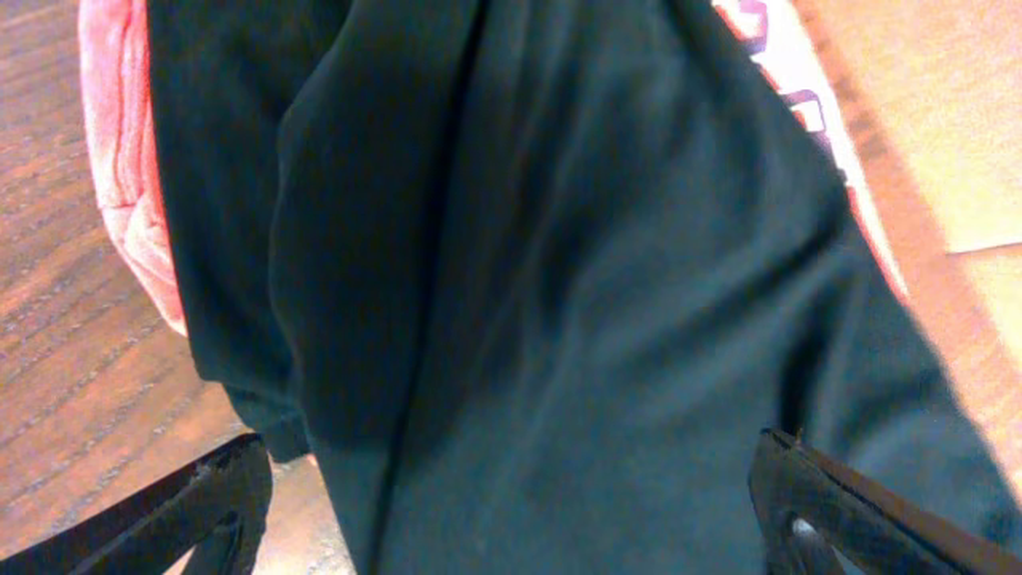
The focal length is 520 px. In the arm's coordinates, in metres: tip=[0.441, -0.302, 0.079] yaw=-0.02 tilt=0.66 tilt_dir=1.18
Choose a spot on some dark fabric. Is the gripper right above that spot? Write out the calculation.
Dark fabric: at (530, 278)
Going straight down, the gripper lands at: (443, 434)
Error right in the image ≈ 0.027 m
Error up in the image ≈ 0.052 m
Image right, in the arm's axes = (cos(yaw), sin(yaw)) = (cos(-0.02), sin(-0.02)) = (1.000, -0.020)
Image up, in the arm's axes = (-sin(yaw), cos(yaw)) = (0.020, 1.000)
Move = error right × image right + error up × image up = 0.027 × (1.000, -0.020) + 0.052 × (0.020, 1.000) = (0.028, 0.051) m
Target = tip + move = (0.441, -0.302) + (0.028, 0.051) = (0.469, -0.251) m
Length of the move = √(0.028² + 0.051²) = 0.058 m
Lined up (within 0.02 m)? 0.058 ≥ 0.02, so no
